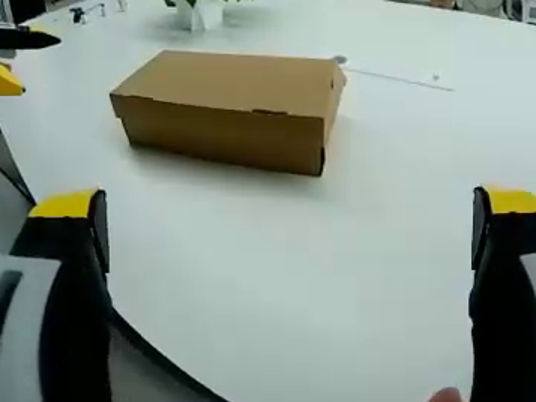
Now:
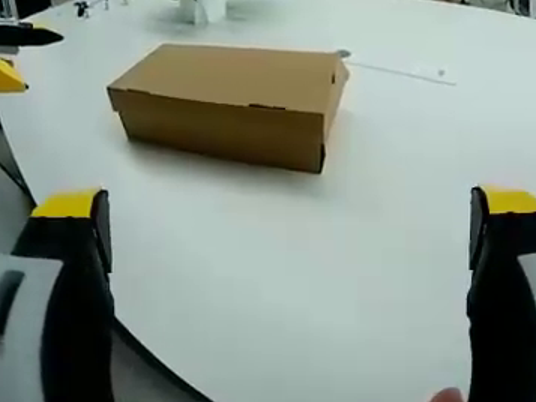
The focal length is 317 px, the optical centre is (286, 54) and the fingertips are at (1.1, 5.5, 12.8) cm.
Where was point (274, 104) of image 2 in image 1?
[275, 109]
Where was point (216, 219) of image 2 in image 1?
[220, 221]
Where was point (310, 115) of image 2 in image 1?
[310, 120]
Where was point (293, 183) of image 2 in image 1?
[294, 186]
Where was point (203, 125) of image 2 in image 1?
[205, 130]
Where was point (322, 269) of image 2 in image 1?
[325, 268]
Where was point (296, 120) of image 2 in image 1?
[296, 125]
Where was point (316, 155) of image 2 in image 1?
[316, 158]
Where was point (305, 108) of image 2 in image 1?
[305, 113]
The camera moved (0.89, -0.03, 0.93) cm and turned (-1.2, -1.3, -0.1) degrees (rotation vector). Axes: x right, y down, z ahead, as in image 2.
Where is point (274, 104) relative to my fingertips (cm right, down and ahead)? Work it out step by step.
In image 1: (275, 109)
Lens distortion: small
With the camera's turn undone = (275, 109) rotated by (1.2, 1.3, 0.1) degrees = (282, 102)
Shift in x = 282 - 274 = 8 px, too small to triangulate
Depth: about 34.0 cm
Right of the camera = (x - centre x) * depth / focal length = (274 - 286) * 34.0 / 317 = -1.3 cm
Down from the camera = (y - centre y) * depth / focal length = (104 - 54) * 34.0 / 317 = 5.4 cm
From the fingertips = (right, down, depth) - fingertips = (-1.3, 5.4, 34.0) - (1.1, 5.5, 12.8) = (-2.4, -0.1, 21.2) cm
If I closed now, would that point be between the fingertips? no
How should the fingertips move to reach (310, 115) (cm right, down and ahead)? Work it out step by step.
In image 1: (310, 120)
Lens distortion: small
With the camera's turn undone = (310, 120) rotated by (1.2, 1.3, 0.1) degrees = (317, 113)
Shift in x = 317 - 310 = 7 px, too small to triangulate
Depth: about 32.5 cm
Right of the camera: about 2.5 cm
Down from the camera: about 6.4 cm
From the fingertips = (right, down, depth) - fingertips = (2.5, 6.4, 32.5) - (1.1, 5.5, 12.8) = (1.4, 0.9, 19.7) cm
If I closed now, would that point be between the fingertips? no
